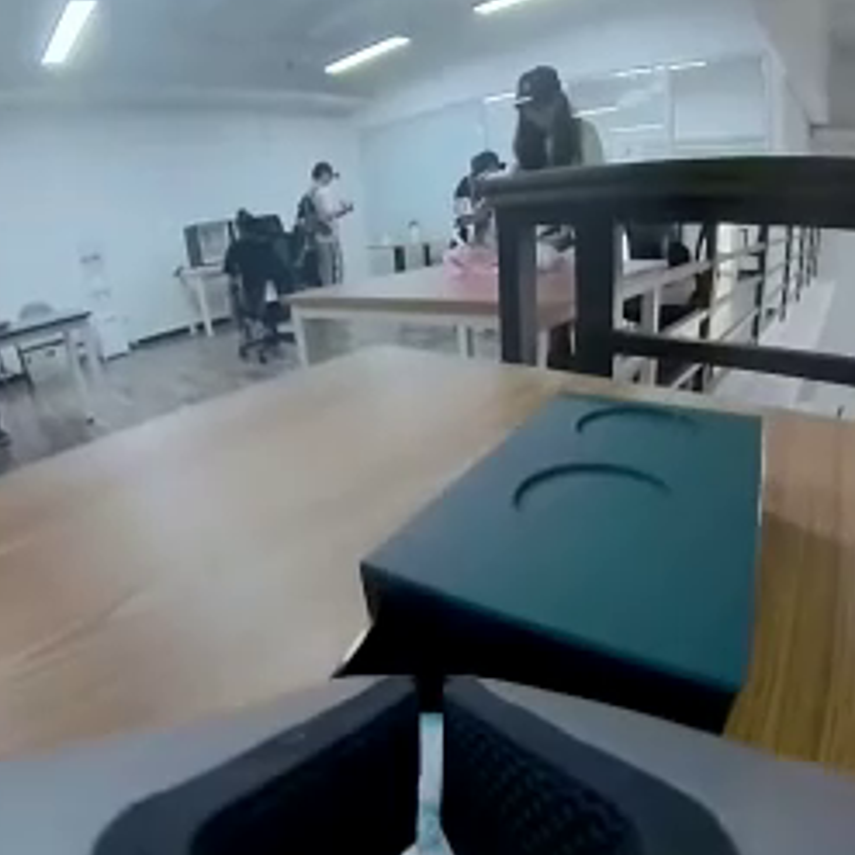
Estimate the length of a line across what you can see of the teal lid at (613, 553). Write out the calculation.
Real size ≈ 15.3 cm
Endpoints: (411, 523), (757, 575)
Size in the image = √((757 − 411)² + (575 − 523)²) = 350 px
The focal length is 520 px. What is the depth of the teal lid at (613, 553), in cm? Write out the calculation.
Distance from the camera = focal length × real size ÷ size in the image = 520 × 15.3 ÷ 350 = 22.7 cm
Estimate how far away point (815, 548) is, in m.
0.296
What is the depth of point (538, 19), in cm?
497.8
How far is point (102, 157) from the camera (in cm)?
492.5
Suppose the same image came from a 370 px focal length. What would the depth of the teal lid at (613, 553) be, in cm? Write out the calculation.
Distance from the camera = focal length × real size ÷ size in the image = 370 × 15.3 ÷ 350 = 16.2 cm
